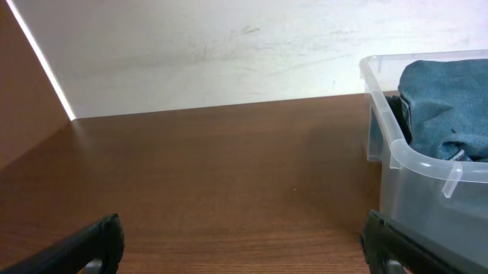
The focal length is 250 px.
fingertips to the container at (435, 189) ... 18.7 cm
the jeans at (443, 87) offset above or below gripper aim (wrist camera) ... up by 0.3 cm
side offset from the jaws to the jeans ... right by 21.9 cm
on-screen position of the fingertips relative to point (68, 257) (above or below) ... above
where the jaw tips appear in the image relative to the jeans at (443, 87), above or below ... below
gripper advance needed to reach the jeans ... 19.7 cm
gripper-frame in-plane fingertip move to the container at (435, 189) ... right by 15.5 cm; down by 5.3 cm
